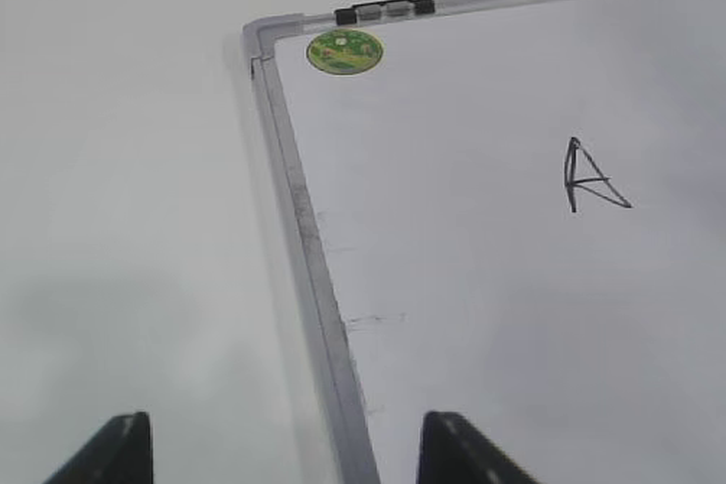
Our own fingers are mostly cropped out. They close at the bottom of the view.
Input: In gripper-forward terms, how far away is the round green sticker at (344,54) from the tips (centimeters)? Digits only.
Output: 43.0
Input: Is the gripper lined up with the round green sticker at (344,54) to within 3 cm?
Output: no
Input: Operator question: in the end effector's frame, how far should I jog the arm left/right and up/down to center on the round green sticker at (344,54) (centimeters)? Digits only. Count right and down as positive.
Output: [4.7, -3.9]
